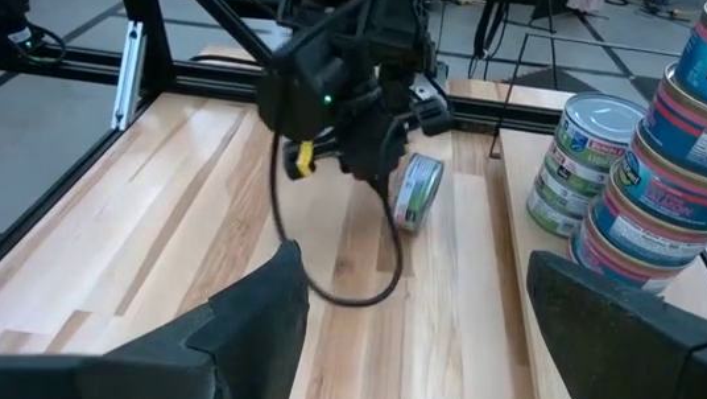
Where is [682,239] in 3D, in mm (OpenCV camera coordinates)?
(228, 28, 279)

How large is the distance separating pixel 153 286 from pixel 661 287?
45.0cm

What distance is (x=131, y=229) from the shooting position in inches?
18.83

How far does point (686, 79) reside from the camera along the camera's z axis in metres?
0.238

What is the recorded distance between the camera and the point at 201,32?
256.2cm

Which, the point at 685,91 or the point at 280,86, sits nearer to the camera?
the point at 685,91

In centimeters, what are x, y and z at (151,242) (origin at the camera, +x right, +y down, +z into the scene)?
(-21.3, 4.5, 46.7)

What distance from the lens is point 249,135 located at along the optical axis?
0.617 metres

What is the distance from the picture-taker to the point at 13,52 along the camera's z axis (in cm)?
69.3

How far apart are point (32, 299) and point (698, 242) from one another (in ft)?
1.814

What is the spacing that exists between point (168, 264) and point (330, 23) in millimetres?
288

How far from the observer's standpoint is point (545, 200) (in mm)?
429

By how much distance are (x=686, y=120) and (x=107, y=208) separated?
54.6 centimetres

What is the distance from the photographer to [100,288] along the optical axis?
42.3 centimetres

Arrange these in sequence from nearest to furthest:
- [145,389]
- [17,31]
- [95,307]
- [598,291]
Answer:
[145,389] < [598,291] < [95,307] < [17,31]

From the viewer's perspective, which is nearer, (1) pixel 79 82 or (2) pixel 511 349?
(2) pixel 511 349

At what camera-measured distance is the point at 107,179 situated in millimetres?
537
